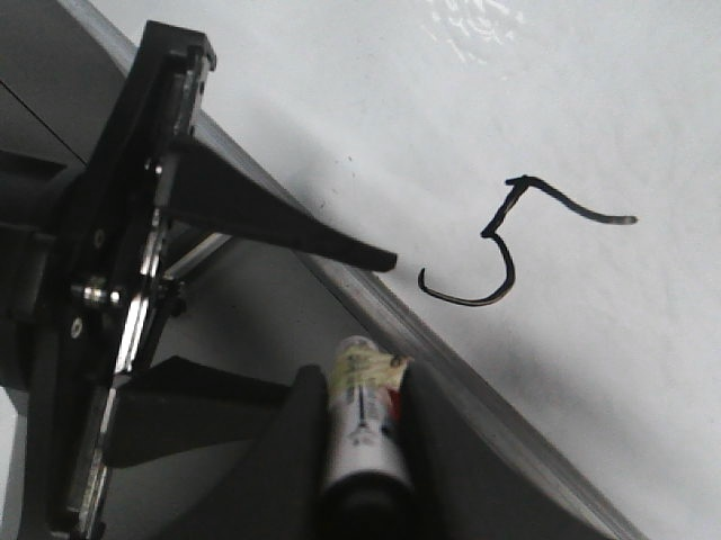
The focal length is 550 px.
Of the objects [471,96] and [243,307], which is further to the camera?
[243,307]

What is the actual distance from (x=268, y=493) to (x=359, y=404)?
0.087 feet

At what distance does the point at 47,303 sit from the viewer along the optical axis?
5.37 inches

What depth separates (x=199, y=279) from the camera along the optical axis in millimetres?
1360

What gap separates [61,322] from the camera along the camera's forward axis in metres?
0.142

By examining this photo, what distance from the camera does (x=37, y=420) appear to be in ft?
0.473

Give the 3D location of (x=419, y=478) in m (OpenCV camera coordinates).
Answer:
(0.008, 0.032, 0.080)

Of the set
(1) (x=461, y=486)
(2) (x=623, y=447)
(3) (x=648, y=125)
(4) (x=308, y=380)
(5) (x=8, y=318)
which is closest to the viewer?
(1) (x=461, y=486)

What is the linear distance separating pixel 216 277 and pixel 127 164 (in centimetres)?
123.6

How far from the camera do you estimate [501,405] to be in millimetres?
244

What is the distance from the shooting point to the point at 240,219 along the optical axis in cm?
15.3

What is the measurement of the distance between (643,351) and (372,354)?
5.29 inches

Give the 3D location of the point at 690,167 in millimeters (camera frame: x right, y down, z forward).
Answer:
(105, -30, 180)

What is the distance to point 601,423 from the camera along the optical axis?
21.7 cm

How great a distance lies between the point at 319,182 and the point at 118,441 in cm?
16.8

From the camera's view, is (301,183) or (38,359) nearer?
(38,359)

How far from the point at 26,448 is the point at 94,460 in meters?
0.018

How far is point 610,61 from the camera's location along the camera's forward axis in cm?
18.9

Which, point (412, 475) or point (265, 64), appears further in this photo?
point (265, 64)

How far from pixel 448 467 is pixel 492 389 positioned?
0.180 meters

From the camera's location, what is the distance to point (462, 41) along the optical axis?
8.73 inches

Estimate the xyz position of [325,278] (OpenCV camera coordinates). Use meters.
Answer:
(-0.022, 0.011, 0.297)

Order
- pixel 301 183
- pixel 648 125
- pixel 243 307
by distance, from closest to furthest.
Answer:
pixel 648 125 → pixel 301 183 → pixel 243 307
